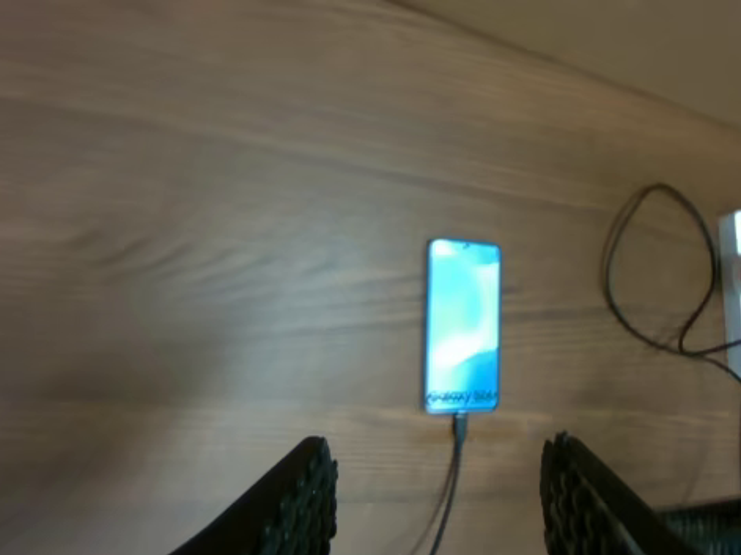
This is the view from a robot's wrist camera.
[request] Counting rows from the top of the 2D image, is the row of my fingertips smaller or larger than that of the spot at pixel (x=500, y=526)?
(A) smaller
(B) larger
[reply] (A) smaller
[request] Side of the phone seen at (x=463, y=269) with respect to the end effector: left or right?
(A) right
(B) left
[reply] (A) right
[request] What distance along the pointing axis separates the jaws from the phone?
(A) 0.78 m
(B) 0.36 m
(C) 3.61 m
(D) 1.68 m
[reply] (B) 0.36 m
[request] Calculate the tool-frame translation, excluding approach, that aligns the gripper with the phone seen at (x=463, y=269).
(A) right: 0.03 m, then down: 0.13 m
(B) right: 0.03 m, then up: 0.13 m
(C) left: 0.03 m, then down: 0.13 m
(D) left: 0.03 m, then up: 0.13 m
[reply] (A) right: 0.03 m, then down: 0.13 m
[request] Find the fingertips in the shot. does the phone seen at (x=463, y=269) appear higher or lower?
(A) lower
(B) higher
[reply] (B) higher
